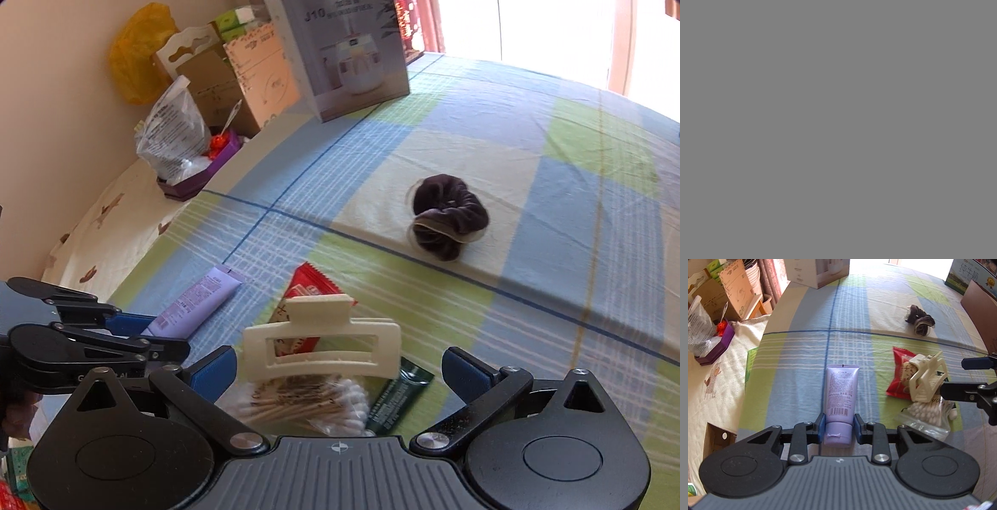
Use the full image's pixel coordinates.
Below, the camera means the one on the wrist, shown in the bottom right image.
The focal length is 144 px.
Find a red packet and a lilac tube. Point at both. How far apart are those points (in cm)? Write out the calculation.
Red packet: at (899, 373), depth ~ 17.5 cm
Lilac tube: at (842, 392), depth ~ 15.1 cm
Difference in the image plane ~ 7.7 cm
Depth difference = 17.5 - 15.1 = 2.4 cm
Total distance = sqrt(difference in the image plane**2 + depth difference**2) = sqrt(7.7**2 + 2.4**2) = 8.1 cm
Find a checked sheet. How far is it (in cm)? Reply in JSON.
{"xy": [803, 366], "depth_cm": 20.1}
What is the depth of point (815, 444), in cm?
15.4
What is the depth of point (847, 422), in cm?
13.9
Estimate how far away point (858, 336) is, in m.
0.227
